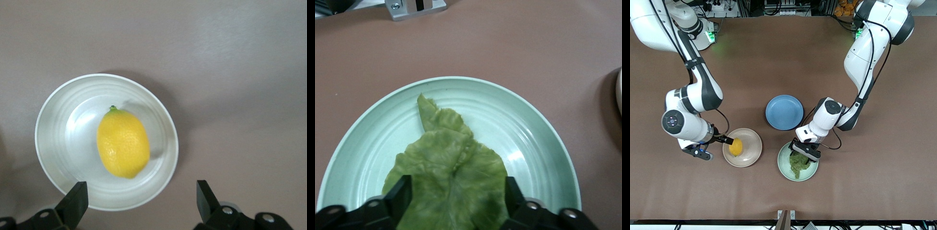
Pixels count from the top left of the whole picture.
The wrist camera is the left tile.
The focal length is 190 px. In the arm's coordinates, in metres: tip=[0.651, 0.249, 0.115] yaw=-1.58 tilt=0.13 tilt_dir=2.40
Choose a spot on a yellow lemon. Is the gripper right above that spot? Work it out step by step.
Yellow lemon: pixel (122, 142)
Spot straight below the gripper: (150, 153)
Gap right in the picture ≈ -0.028 m
Gap up in the picture ≈ 0.021 m
Picture right, in the arm's axes = (cos(yaw), sin(yaw)) = (cos(-1.58), sin(-1.58)) = (-0.009, -1.000)
Picture up, in the arm's axes = (-sin(yaw), cos(yaw)) = (1.000, -0.009)
Move = gap right × picture right + gap up × picture up = -0.028 × (-0.009, -1.000) + 0.021 × (1.000, -0.009) = (0.021, 0.028) m
Goal = tip + move = (0.651, 0.249) + (0.021, 0.028) = (0.672, 0.277) m
Distance to move = √(0.021² + 0.028²) = 0.035 m
Lined up (within 0.02 m)? 0.035 ≥ 0.02, so no
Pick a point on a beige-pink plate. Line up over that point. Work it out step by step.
Beige-pink plate: pixel (53, 144)
Spot straight below the gripper: (150, 153)
Gap right in the picture ≈ -0.148 m
Gap up in the picture ≈ -0.003 m
Picture right, in the arm's axes = (cos(yaw), sin(yaw)) = (cos(-1.58), sin(-1.58)) = (-0.009, -1.000)
Picture up, in the arm's axes = (-sin(yaw), cos(yaw)) = (1.000, -0.009)
Move = gap right × picture right + gap up × picture up = -0.148 × (-0.009, -1.000) + (-0.003) × (1.000, -0.009) = (-0.002, 0.148) m
Goal = tip + move = (0.651, 0.249) + (-0.002, 0.148) = (0.649, 0.397) m
Distance to move = √((-0.002)² + 0.148²) = 0.148 m
Lined up to begin with (within 0.02 m)? 0.148 ≥ 0.02, so no
